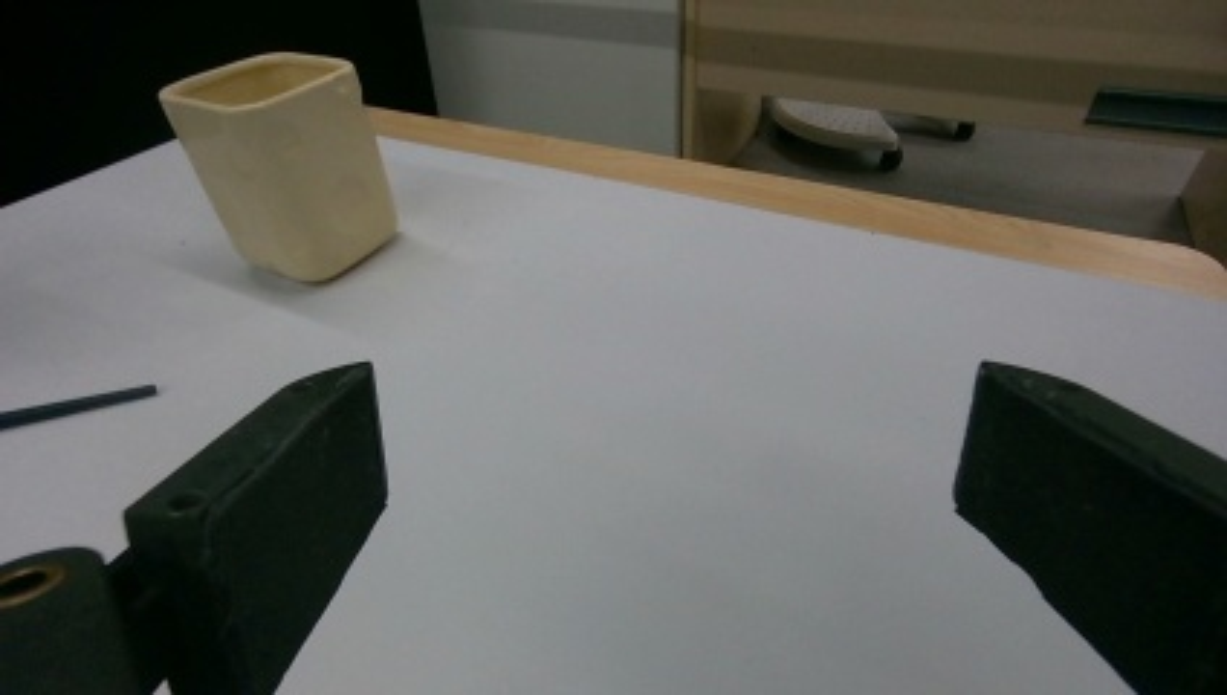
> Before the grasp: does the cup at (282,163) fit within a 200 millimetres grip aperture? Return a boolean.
True
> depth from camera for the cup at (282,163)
Close to 323 millimetres.
